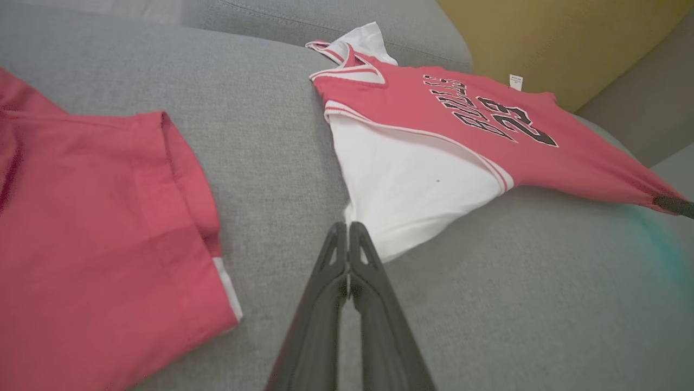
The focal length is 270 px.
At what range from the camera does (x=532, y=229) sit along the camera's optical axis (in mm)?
225

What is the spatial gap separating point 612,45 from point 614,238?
18.68 inches

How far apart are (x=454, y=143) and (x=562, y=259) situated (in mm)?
137

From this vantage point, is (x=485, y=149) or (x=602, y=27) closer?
(x=485, y=149)

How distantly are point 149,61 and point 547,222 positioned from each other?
35.9cm

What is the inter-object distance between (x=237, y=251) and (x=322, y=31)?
0.40 meters

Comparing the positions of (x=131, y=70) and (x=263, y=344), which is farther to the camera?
(x=131, y=70)

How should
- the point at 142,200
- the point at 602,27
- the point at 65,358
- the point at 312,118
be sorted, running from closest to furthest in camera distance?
the point at 65,358 → the point at 142,200 → the point at 312,118 → the point at 602,27

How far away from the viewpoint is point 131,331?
0.10 meters

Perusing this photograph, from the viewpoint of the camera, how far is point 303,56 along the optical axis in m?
0.27

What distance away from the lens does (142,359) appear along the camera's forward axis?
0.309ft

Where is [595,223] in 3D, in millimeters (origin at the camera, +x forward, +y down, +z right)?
(269, 17, 261)

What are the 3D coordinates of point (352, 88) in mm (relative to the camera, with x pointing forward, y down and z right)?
(232, -105, 5)

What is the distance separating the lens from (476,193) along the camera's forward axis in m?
0.18

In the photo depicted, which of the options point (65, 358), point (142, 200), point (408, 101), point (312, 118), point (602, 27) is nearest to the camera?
point (65, 358)

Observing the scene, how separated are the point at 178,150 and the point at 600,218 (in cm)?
39.9

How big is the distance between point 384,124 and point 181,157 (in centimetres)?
13.8

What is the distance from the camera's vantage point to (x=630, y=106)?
1.924 ft

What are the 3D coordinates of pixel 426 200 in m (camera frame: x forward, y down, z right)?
(0.157, -0.004, 0.047)

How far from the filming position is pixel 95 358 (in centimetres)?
9.1

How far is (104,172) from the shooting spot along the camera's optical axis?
0.414 ft

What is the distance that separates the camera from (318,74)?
238 millimetres

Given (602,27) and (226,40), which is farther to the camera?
(602,27)
